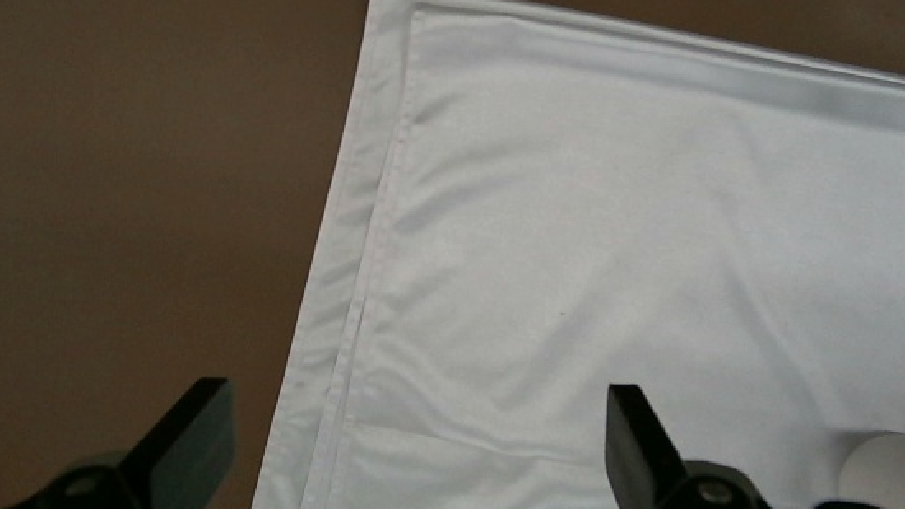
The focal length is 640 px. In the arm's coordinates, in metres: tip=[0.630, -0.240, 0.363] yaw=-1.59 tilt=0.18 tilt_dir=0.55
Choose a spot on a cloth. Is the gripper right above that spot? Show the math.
Cloth: at (578, 201)
Spot straight below the gripper: (493, 274)
Offset right in the image: about 0.071 m
Offset up in the image: about 0.058 m
Image right, in the arm's axes = (cos(yaw), sin(yaw)) = (cos(-1.59), sin(-1.59)) = (-0.019, -1.000)
Image up, in the arm's axes = (-sin(yaw), cos(yaw)) = (1.000, -0.019)
Move = offset right * image right + offset up * image up = 0.071 * (-0.019, -1.000) + 0.058 * (1.000, -0.019) = (0.057, -0.072) m
New position = tip + move = (0.630, -0.240) + (0.057, -0.072) = (0.687, -0.312) m
Distance to move = sqrt(0.057^2 + (-0.072)^2) = 0.092 m
Lined up (within 0.02 m)? 0.092 >= 0.02, so no
